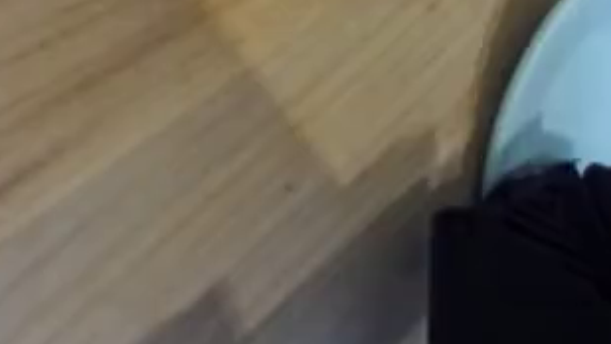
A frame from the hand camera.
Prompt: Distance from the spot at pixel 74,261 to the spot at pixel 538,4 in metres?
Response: 0.126 m

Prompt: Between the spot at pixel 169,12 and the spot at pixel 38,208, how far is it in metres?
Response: 0.030 m

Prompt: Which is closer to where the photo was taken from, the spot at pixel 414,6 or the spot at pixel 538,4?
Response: The spot at pixel 414,6

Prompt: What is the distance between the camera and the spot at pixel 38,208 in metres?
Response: 0.095 m

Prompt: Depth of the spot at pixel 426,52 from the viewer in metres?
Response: 0.150 m

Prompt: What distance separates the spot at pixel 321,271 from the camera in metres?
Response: 0.142 m

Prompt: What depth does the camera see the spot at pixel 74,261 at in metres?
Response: 0.101 m

